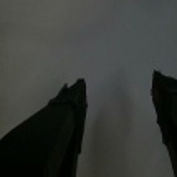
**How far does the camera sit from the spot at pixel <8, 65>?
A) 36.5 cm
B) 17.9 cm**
B

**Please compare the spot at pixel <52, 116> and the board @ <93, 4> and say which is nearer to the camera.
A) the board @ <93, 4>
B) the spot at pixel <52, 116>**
B

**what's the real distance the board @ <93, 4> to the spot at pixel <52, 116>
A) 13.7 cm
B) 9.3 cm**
B

